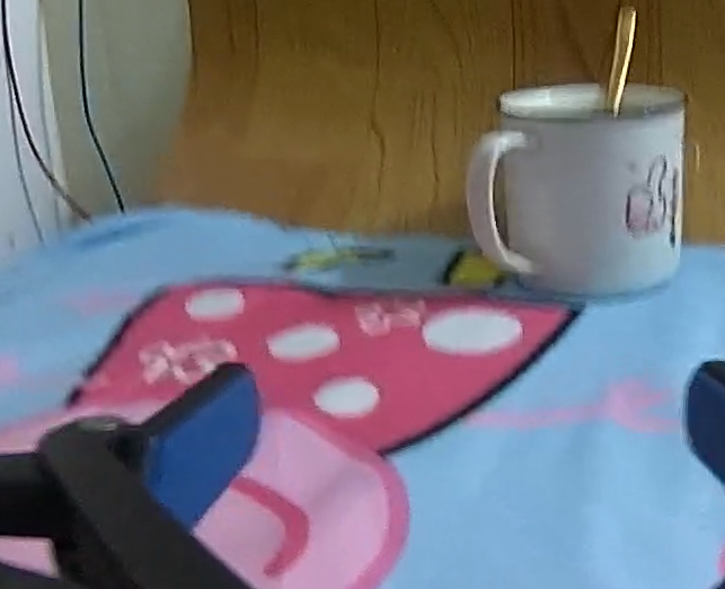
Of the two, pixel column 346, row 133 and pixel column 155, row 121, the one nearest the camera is pixel column 346, row 133.
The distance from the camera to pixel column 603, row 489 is 236 mm.
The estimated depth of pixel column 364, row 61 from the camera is 529 mm.
